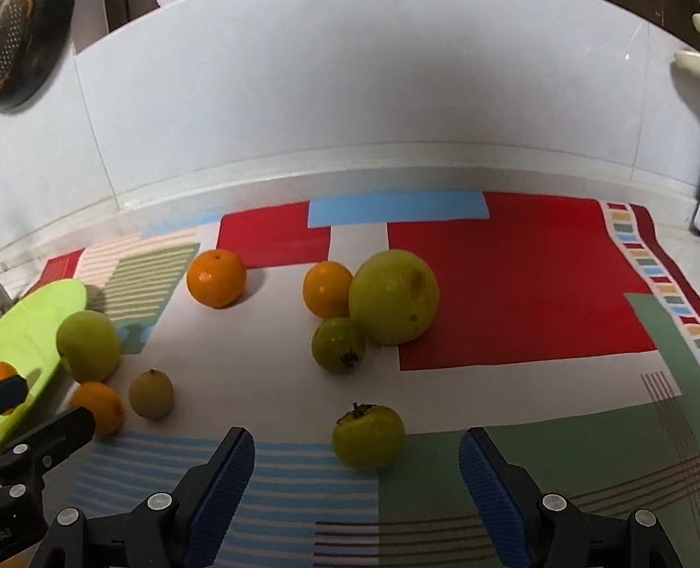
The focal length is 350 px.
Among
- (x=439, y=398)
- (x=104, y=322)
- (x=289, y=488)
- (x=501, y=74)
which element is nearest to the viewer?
(x=289, y=488)

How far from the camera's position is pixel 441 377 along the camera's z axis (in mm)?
167

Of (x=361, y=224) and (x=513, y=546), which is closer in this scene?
(x=513, y=546)

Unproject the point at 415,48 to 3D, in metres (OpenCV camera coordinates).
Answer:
(0.054, -0.208, 0.247)

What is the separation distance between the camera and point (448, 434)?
0.141 m

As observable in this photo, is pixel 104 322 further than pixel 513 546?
Yes

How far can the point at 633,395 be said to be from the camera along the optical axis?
5.43 inches

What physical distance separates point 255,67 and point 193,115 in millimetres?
76

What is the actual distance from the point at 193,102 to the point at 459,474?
1.171 ft

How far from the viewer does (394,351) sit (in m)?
0.184

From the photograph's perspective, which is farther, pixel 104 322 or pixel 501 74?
pixel 501 74

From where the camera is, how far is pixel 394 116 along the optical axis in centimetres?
28.9

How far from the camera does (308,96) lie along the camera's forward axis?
0.279 meters

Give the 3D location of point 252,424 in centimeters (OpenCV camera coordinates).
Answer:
(-4.8, 6.8, 15.5)

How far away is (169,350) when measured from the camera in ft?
0.666

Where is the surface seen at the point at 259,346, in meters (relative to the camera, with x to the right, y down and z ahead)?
(-0.053, 0.036, 0.198)

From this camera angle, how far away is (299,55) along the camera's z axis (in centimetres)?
25.5

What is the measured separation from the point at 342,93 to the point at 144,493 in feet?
1.062

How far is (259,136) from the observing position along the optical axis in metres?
0.302

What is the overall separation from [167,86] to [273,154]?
0.437 ft

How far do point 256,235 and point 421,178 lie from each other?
15.6cm

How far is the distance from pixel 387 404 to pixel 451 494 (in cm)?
5.4

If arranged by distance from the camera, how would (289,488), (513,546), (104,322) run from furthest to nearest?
(104,322) → (289,488) → (513,546)
